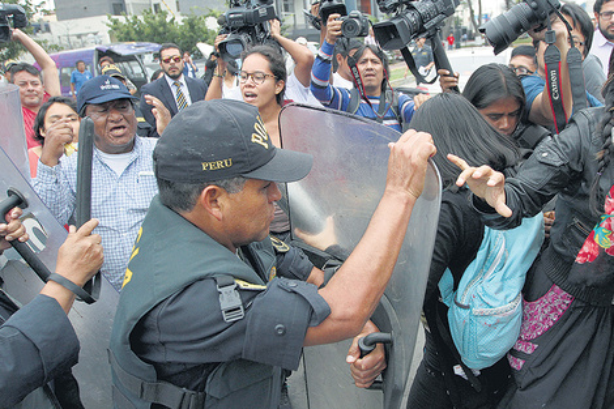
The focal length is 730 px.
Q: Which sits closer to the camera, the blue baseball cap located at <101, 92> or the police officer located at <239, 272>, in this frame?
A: the police officer
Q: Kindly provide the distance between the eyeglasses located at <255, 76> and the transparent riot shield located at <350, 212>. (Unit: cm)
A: 118 centimetres
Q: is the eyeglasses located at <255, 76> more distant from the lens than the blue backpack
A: yes
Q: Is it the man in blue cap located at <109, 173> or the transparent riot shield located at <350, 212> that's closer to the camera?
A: the transparent riot shield
